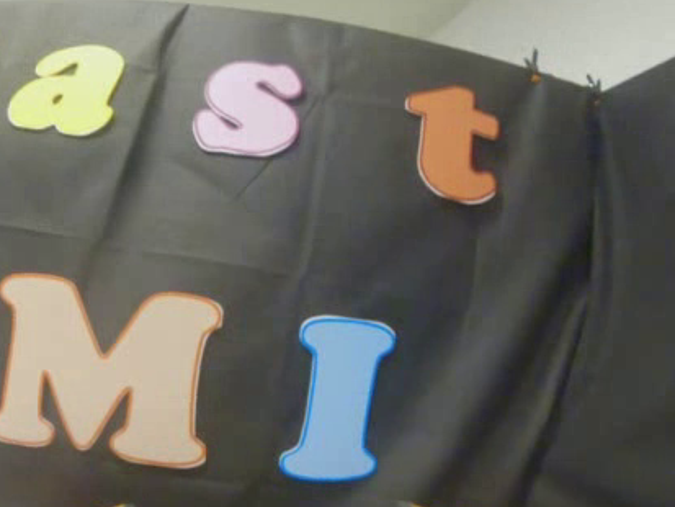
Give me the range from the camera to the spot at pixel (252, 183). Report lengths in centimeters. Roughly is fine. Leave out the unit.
91

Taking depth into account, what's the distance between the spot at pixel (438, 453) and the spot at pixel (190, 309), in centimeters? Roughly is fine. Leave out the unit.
50

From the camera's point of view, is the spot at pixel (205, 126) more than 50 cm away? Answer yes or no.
Yes.

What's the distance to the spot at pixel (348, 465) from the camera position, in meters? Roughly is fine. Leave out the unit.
0.81

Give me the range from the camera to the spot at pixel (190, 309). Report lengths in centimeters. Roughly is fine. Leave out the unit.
82

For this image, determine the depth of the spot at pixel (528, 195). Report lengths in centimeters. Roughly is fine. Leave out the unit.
100

